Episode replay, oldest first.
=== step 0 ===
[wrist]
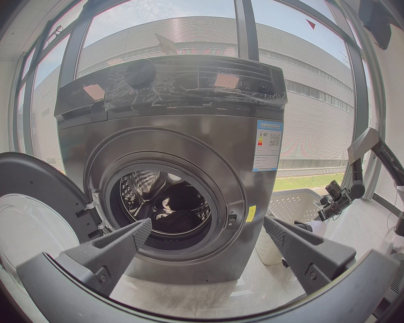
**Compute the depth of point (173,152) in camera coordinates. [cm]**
22.6 centimeters

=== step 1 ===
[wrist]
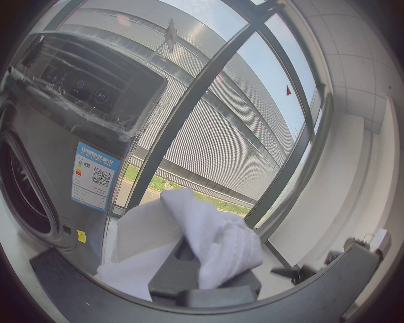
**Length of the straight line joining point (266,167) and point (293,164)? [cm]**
50.9 centimeters

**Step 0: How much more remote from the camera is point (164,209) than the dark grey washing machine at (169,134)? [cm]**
38.5 centimeters

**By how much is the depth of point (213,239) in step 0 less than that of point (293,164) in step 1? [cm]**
91.8 centimeters

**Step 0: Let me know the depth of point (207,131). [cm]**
21.3 centimeters

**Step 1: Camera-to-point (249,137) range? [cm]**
90.0 centimeters

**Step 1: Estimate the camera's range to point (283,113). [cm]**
97.2 centimeters

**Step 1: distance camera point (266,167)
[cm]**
116.8 centimeters

